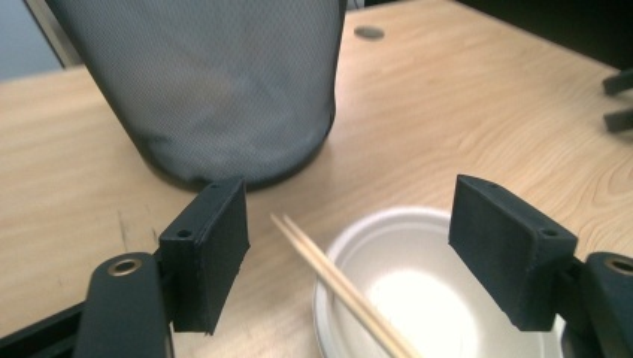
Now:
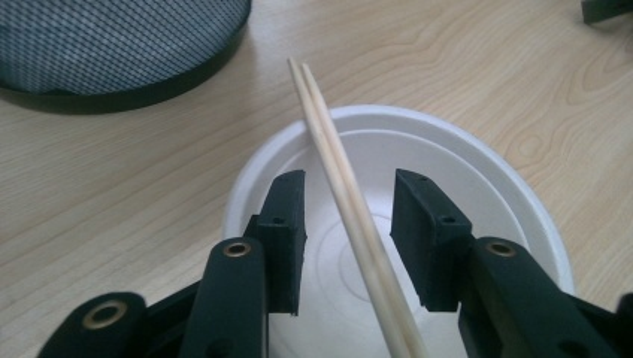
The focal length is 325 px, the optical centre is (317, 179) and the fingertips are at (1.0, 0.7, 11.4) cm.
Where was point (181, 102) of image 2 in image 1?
[281, 189]
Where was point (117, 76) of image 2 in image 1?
[240, 172]
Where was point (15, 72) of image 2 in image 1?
[180, 166]
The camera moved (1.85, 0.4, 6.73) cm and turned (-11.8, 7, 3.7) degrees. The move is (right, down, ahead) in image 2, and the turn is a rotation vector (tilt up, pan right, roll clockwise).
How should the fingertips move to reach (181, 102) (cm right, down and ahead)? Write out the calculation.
In image 1: (281, 189)
Lens distortion: small
With the camera's turn undone = (281, 189) rotated by (11.8, -7, -3.7) degrees = (238, 125)
Shift in x = 238 − 181 = 57 px
Pixels from centre = 238 − 317 = -79 px
Depth = (focal length × move right − pixels from centre × move ahead) / shift = (325 × 1.85 − (-79) × 6.73) / 57 = (601.25 − (-531.67)) / 57 = 1132.92 / 57 = 19.9 cm
Right of the camera = (x − centre x) × depth / focal length = (181 − 317) × 19.9 / 325 = -8.3 cm
Down from the camera = (y − centre y) × depth / focal length = (102 − 179) × 19.9 / 325 = -4.7 cm
From the fingertips = (right, down, depth) − fingertips = (-8.3, -4.7, 19.9) − (1.0, 0.7, 11.4) = (-9.3, -5.4, 8.5) cm
Between the fingers? no
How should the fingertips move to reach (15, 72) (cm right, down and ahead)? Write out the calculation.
In image 1: (180, 166)
Lens distortion: small
With the camera's turn undone = (180, 166) rotated by (11.8, -7, -3.7) degrees = (123, 106)
Shift in x = 123 − 15 = 108 px
Pixels from centre = 123 − 317 = -194 px
Depth = (focal length × move right − pixels from centre × move ahead) / shift = (325 × 1.85 − (-194) × 6.73) / 108 = (601.25 − (-1305.62)) / 108 = 1906.87 / 108 = 17.7 cm
Right of the camera ≈ -16.6 cm
Down from the camera ≈ -5.9 cm
From the fingertips = (right, down, depth) − fingertips = (-16.6, -5.9, 17.7) − (1.0, 0.7, 11.4) = (-17.6, -6.6, 6.3) cm
Between the fingers? no
